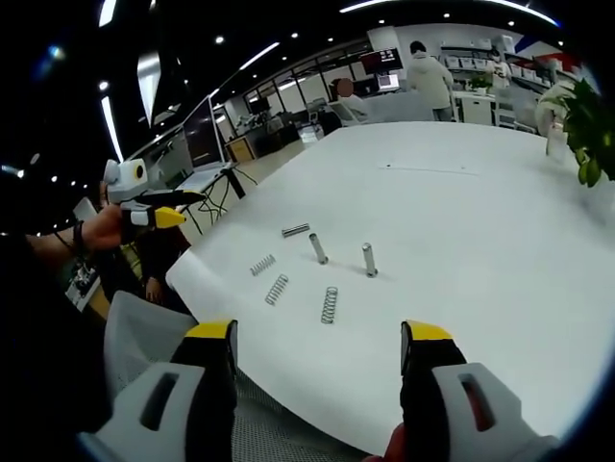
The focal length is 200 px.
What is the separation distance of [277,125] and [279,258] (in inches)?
209.02

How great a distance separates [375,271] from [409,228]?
109 millimetres

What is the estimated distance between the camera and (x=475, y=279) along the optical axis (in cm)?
21.1

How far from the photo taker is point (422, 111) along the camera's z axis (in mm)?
1013

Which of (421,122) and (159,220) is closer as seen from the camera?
(159,220)

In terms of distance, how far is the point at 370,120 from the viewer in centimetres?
114.9

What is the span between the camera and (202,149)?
24.03 inches

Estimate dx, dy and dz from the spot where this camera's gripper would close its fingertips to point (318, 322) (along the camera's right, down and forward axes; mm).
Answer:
(0, 55, 131)

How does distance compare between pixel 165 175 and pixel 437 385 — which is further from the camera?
pixel 165 175

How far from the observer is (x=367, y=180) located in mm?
506

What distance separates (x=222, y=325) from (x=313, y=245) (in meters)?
0.240

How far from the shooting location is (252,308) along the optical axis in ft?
1.017

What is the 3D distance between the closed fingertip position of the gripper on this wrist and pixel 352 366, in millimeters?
118

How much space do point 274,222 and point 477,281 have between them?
0.444 metres

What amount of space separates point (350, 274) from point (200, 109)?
67.5 centimetres

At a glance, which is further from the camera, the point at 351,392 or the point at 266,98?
the point at 266,98

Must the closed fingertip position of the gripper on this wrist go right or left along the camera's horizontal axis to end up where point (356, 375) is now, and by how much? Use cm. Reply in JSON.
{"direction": "right", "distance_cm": 4.1}

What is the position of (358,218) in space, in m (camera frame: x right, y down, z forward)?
(0.087, -0.035, 0.399)

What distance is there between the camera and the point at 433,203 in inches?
13.96

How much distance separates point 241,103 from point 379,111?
5299mm

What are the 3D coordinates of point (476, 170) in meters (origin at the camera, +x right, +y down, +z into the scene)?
(0.418, -0.168, 0.386)

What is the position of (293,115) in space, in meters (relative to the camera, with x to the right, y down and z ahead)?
(-0.588, -3.245, 4.770)

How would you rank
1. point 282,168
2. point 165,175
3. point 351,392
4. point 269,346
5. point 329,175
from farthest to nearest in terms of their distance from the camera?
point 165,175, point 282,168, point 329,175, point 269,346, point 351,392

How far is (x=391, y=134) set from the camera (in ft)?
2.530

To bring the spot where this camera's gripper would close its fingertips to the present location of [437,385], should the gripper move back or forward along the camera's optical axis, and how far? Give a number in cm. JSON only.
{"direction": "back", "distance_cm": 8.5}

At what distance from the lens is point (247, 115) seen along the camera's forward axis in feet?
15.890

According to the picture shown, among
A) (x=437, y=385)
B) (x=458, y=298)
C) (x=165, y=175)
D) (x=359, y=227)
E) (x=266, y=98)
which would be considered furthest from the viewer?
(x=266, y=98)
